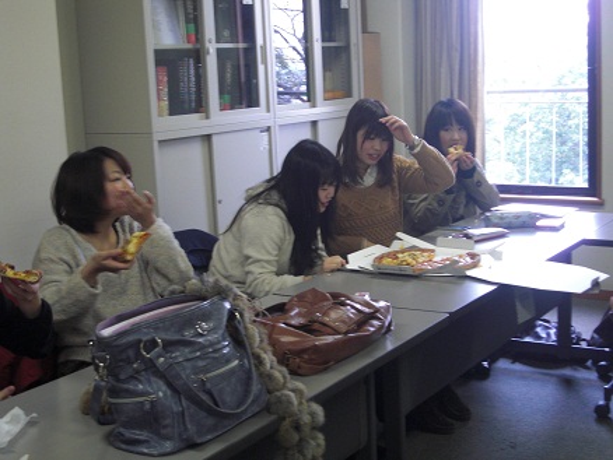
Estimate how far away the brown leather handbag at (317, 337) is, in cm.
241.2
